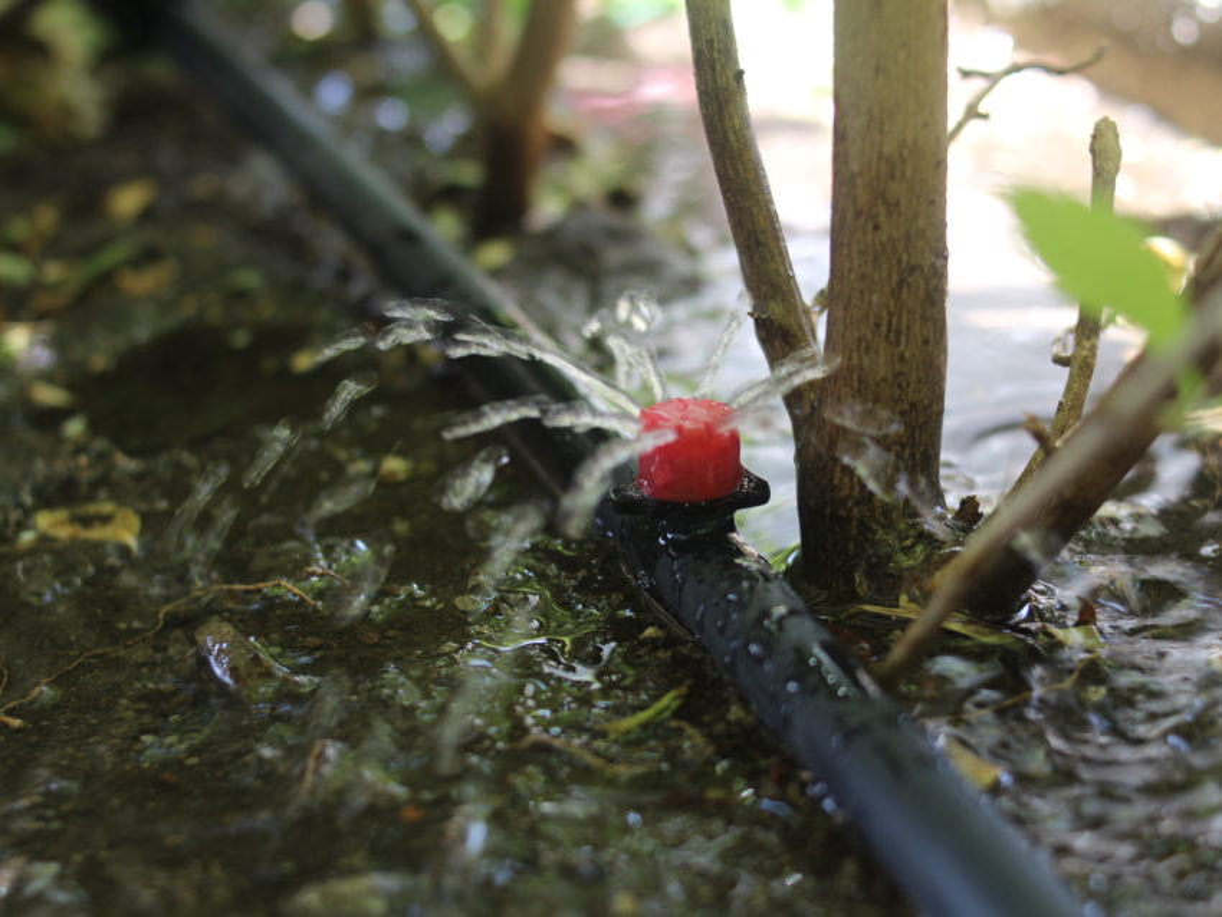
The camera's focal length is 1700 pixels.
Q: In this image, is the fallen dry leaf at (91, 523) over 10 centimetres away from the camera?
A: yes
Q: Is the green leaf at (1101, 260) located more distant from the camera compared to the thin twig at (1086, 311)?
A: no
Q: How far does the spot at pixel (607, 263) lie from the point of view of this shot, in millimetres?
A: 445 millimetres
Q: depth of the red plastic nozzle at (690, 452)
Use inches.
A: 10.6 inches
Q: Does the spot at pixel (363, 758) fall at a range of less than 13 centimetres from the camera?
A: no
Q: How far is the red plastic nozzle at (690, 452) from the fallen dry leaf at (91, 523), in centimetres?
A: 13.4 centimetres
